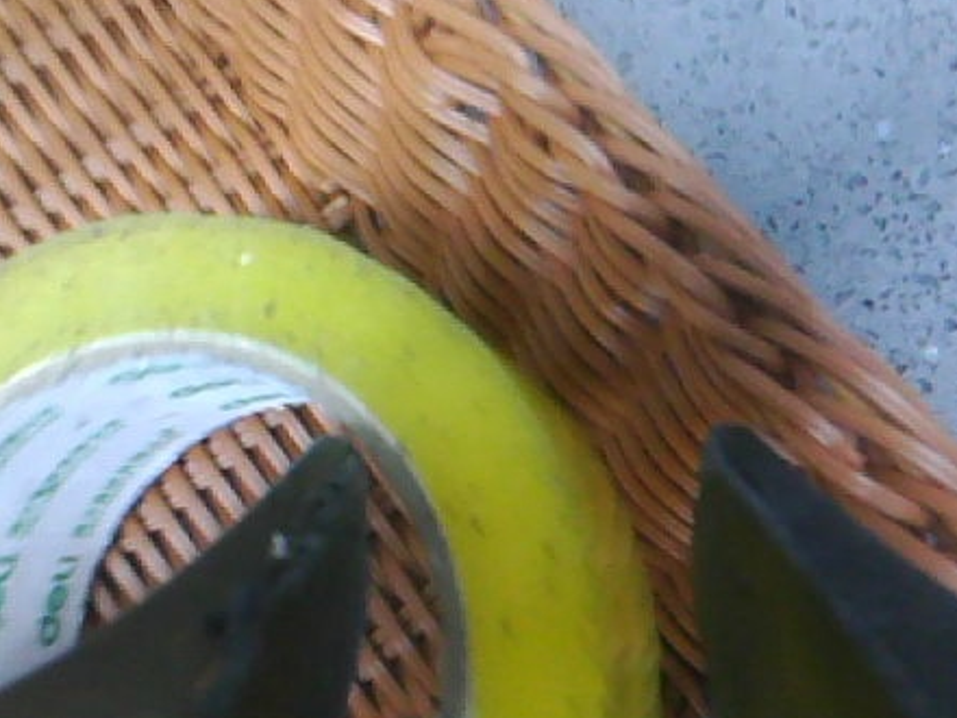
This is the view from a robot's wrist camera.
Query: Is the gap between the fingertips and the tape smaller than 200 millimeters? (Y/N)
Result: Y
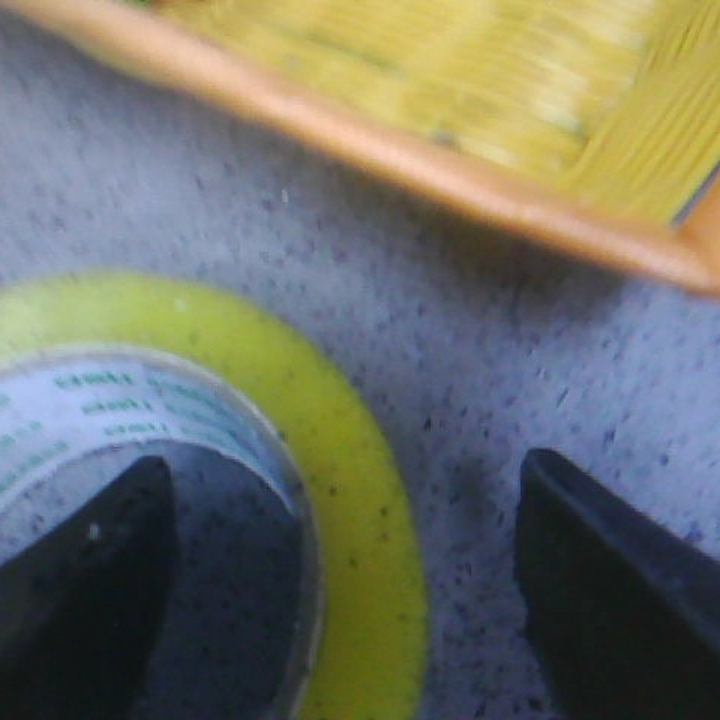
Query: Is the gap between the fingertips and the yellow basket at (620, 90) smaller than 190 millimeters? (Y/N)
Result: Y
